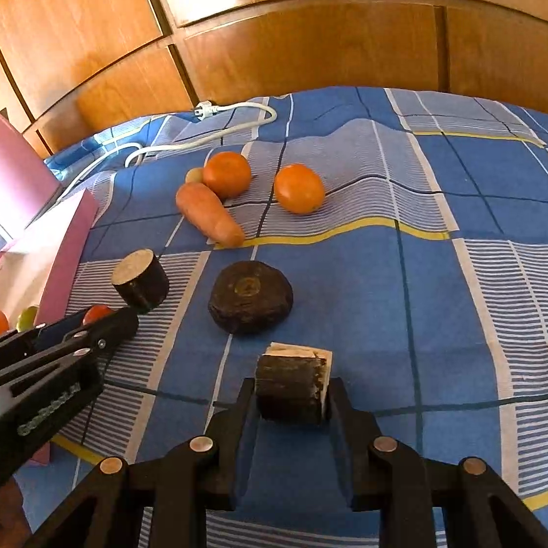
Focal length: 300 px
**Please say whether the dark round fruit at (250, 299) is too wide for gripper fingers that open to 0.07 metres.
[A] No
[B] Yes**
[A] No

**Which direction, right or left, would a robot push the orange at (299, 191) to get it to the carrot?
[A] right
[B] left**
[B] left

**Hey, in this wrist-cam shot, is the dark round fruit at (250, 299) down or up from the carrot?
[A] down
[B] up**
[A] down

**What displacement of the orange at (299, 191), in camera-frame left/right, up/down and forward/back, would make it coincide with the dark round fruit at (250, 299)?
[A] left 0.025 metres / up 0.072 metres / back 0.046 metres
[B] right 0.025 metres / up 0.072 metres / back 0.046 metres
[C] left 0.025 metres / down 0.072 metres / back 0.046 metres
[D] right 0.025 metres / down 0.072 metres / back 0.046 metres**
[C] left 0.025 metres / down 0.072 metres / back 0.046 metres

